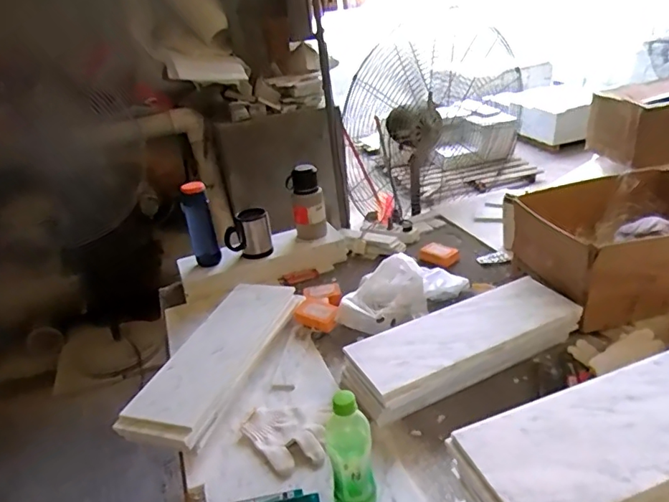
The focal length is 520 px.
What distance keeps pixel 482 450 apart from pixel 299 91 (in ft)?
6.89

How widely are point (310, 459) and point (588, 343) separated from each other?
23.04 inches

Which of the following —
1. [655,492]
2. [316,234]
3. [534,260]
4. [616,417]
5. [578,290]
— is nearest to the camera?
[655,492]

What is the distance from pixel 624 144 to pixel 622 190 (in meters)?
1.01

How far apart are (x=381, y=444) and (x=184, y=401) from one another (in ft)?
1.16

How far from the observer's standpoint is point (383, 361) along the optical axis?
95.1 centimetres

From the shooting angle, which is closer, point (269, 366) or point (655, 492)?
point (655, 492)

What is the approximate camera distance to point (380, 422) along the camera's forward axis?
0.89 meters

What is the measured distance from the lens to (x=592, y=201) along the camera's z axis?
125.6 cm

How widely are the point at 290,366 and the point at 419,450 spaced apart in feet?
1.03

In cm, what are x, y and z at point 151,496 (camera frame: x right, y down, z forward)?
(-61.8, 83.0, 176.9)

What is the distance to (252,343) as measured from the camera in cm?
102.8

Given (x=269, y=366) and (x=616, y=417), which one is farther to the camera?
(x=269, y=366)

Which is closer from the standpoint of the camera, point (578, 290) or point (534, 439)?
point (534, 439)

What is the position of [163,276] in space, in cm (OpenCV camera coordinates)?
(-83.9, 12.5, 256.4)

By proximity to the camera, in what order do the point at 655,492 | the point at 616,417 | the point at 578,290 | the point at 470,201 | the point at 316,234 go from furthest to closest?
the point at 470,201 > the point at 316,234 > the point at 578,290 > the point at 616,417 > the point at 655,492

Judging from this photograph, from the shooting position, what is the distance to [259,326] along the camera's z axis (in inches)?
42.14

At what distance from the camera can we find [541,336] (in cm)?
98.6

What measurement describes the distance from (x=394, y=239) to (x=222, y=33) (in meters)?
1.61

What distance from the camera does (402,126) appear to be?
175.3 cm

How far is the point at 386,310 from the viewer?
3.769ft

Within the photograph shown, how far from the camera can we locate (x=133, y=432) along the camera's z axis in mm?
908

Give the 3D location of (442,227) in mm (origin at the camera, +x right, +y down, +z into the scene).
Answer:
(319, -69, 1548)
